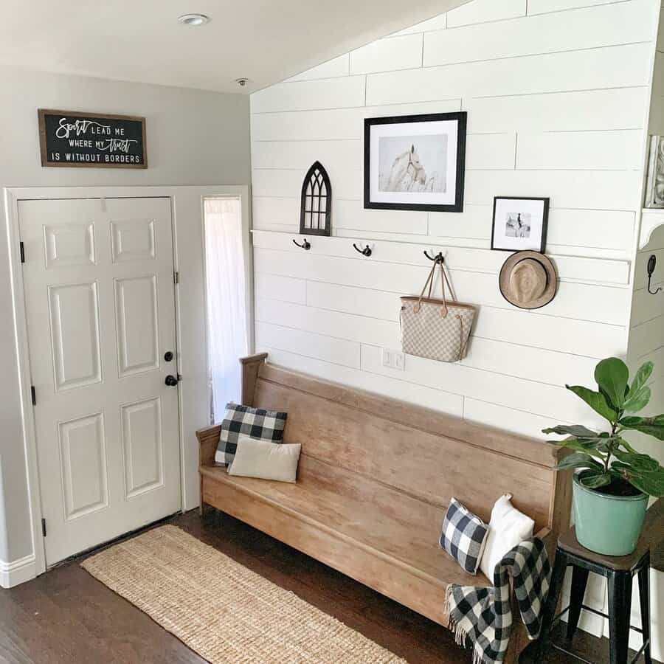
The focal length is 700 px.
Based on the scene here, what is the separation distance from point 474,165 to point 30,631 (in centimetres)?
281

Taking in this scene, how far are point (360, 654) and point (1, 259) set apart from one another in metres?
2.31

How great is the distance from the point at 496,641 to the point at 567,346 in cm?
118

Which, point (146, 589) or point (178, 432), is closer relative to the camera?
point (146, 589)

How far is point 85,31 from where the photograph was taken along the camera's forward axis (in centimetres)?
279

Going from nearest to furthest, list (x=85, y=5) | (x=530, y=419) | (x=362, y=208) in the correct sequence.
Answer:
(x=85, y=5) → (x=530, y=419) → (x=362, y=208)

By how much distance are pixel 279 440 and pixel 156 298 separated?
103 centimetres

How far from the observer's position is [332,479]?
363 cm

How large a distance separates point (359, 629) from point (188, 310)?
190 centimetres

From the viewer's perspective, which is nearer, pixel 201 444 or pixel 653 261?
pixel 653 261

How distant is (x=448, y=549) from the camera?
297 centimetres

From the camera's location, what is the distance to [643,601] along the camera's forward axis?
266cm

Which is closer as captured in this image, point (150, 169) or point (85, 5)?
point (85, 5)

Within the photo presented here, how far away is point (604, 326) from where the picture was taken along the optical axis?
275cm

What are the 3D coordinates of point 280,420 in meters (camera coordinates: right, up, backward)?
(-0.29, -0.50, -3.90)

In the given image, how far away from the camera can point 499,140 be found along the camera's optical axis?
296 cm

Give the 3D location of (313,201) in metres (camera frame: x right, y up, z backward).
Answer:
(-0.10, 0.71, -3.76)

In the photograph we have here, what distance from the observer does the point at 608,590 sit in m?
2.46

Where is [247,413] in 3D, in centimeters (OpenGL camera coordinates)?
(-48, -46, -393)

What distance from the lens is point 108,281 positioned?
3516mm

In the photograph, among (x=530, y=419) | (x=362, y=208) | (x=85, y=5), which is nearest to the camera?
(x=85, y=5)

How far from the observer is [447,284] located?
3230 millimetres

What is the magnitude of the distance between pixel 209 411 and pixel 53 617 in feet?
4.52
